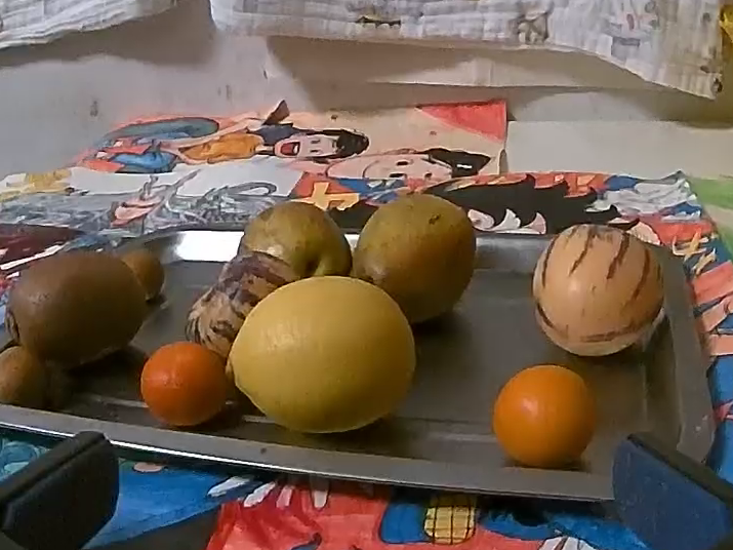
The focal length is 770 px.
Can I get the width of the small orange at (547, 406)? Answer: About 1.3 inches.
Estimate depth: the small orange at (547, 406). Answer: About 8.9 inches.
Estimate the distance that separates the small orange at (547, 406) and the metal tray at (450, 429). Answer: About 2.0 inches.
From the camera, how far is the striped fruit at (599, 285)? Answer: About 11.0 inches.
